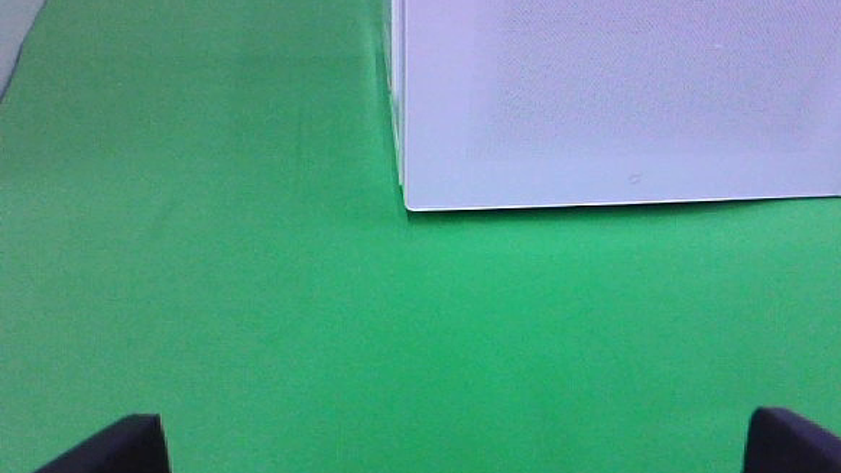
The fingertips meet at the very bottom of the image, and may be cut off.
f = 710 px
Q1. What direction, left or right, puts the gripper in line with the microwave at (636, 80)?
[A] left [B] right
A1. B

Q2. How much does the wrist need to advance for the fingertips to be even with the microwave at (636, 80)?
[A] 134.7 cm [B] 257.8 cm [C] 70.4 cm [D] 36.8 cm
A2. D

